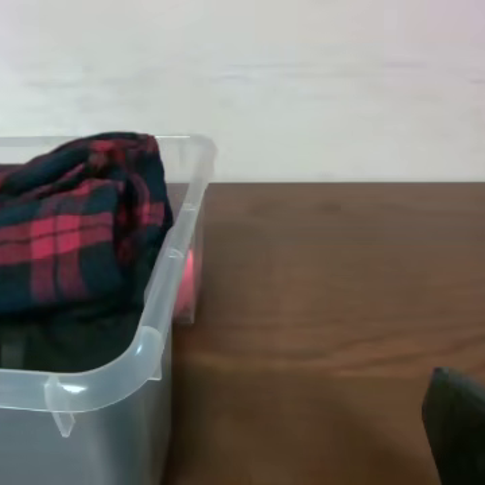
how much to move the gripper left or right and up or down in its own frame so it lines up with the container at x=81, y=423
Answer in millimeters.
45 to the left / 51 down
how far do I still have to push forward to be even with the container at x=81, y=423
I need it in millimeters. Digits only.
41
